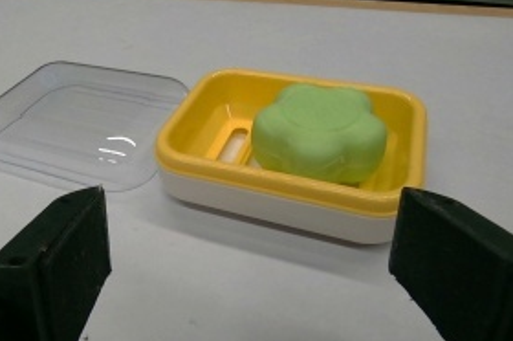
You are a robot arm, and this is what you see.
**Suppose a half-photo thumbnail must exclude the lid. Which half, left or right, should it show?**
right

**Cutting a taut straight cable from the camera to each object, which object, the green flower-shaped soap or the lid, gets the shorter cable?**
the green flower-shaped soap

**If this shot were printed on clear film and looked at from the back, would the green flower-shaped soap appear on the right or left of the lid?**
left

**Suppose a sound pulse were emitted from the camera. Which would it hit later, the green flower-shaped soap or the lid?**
the lid

